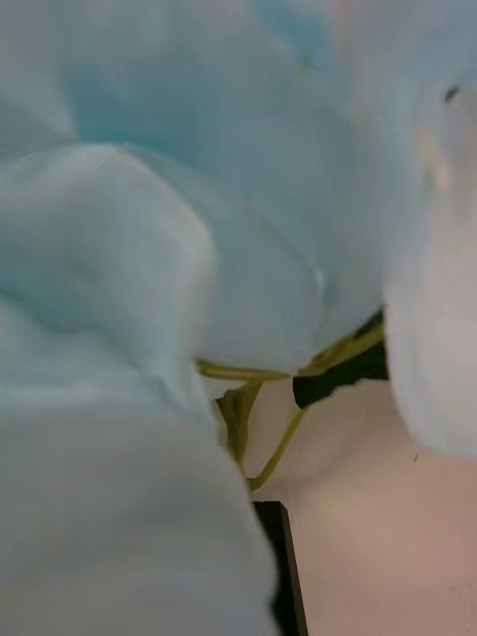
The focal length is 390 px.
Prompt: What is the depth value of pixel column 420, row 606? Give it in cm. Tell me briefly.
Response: From the viewpoint of this photo, pixel column 420, row 606 is 10.2 cm away.

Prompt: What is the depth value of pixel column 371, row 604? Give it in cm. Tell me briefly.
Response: From the viewpoint of this photo, pixel column 371, row 604 is 10.3 cm away.

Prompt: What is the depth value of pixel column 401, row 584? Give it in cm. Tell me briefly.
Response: From the viewpoint of this photo, pixel column 401, row 584 is 10.4 cm away.

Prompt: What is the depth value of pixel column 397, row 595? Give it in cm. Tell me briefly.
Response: From the viewpoint of this photo, pixel column 397, row 595 is 10.3 cm away.

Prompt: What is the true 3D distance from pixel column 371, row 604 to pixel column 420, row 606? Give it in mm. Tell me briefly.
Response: The straight-line distance between pixel column 371, row 604 and pixel column 420, row 606 is 13 mm.

